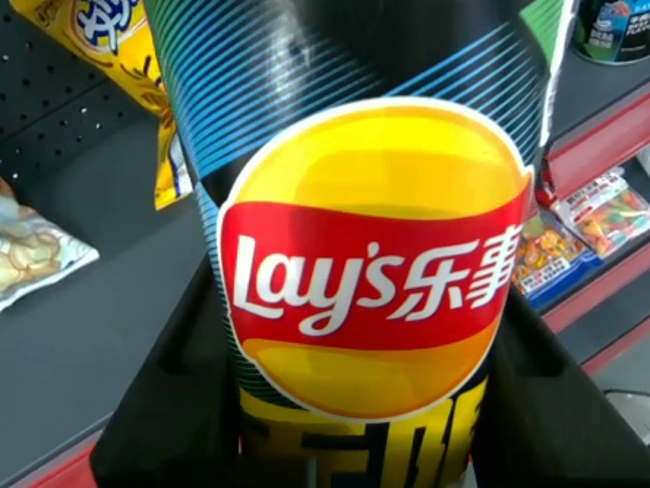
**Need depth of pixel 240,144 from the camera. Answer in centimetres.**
5.1

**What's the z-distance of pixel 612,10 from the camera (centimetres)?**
35.1

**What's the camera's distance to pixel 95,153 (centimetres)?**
47.0

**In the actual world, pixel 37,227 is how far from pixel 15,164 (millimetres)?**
110

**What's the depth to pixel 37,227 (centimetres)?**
38.7

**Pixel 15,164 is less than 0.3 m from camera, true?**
No

